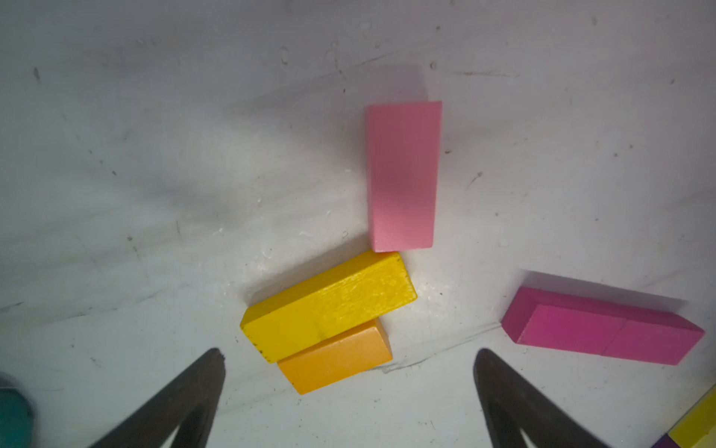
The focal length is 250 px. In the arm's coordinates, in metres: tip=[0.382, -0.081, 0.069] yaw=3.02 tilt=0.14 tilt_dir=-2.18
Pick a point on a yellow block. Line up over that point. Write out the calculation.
Yellow block: pixel (366, 286)
Where the gripper would land: (347, 300)
Offset right in the image ≈ 0.010 m
Offset up in the image ≈ 0.008 m
Image right, in the arm's axes = (cos(yaw), sin(yaw)) = (cos(3.02), sin(3.02)) = (-0.993, 0.121)
Image up, in the arm's axes = (-sin(yaw), cos(yaw)) = (-0.121, -0.993)
Move = offset right × image right + offset up × image up = 0.010 × (-0.993, 0.121) + 0.008 × (-0.121, -0.993) = (-0.011, -0.007) m
Target = tip + move = (0.382, -0.081) + (-0.011, -0.007) = (0.371, -0.088) m
Length of the move = √((-0.011)² + (-0.007)²) = 0.013 m
Lined up to begin with (within 0.02 m)? 0.013 < 0.02, so yes
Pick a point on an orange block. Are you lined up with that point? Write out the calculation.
Orange block: pixel (356, 350)
Where the gripper would land: (347, 300)
Offset right in the image ≈ 0.005 m
Offset up in the image ≈ -0.032 m
Image right, in the arm's axes = (cos(yaw), sin(yaw)) = (cos(3.02), sin(3.02)) = (-0.993, 0.121)
Image up, in the arm's axes = (-sin(yaw), cos(yaw)) = (-0.121, -0.993)
Move = offset right × image right + offset up × image up = 0.005 × (-0.993, 0.121) + (-0.032) × (-0.121, -0.993) = (-0.001, 0.032) m
Target = tip + move = (0.382, -0.081) + (-0.001, 0.032) = (0.381, -0.049) m
Length of the move = √((-0.001)² + 0.032²) = 0.032 m
Lined up (within 0.02 m)? 0.032 ≥ 0.02, so no
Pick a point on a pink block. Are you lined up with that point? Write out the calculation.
Pink block: pixel (401, 126)
Where the gripper would land: (347, 300)
Offset right in the image ≈ 0.023 m
Offset up in the image ≈ 0.079 m
Image right, in the arm's axes = (cos(yaw), sin(yaw)) = (cos(3.02), sin(3.02)) = (-0.993, 0.121)
Image up, in the arm's axes = (-sin(yaw), cos(yaw)) = (-0.121, -0.993)
Move = offset right × image right + offset up × image up = 0.023 × (-0.993, 0.121) + 0.079 × (-0.121, -0.993) = (-0.032, -0.076) m
Target = tip + move = (0.382, -0.081) + (-0.032, -0.076) = (0.350, -0.157) m
Length of the move = √((-0.032)² + (-0.076)²) = 0.082 m
Lined up (within 0.02 m)? 0.082 ≥ 0.02, so no
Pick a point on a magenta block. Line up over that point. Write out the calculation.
Magenta block: pixel (548, 319)
Where the gripper would land: (347, 300)
Offset right in the image ≈ 0.112 m
Offset up in the image ≈ -0.017 m
Image right, in the arm's axes = (cos(yaw), sin(yaw)) = (cos(3.02), sin(3.02)) = (-0.993, 0.121)
Image up, in the arm's axes = (-sin(yaw), cos(yaw)) = (-0.121, -0.993)
Move = offset right × image right + offset up × image up = 0.112 × (-0.993, 0.121) + (-0.017) × (-0.121, -0.993) = (-0.109, 0.030) m
Target = tip + move = (0.382, -0.081) + (-0.109, 0.030) = (0.273, -0.051) m
Length of the move = √((-0.109)² + 0.030²) = 0.113 m
Lined up to begin with (within 0.02 m)? 0.113 ≥ 0.02, so no
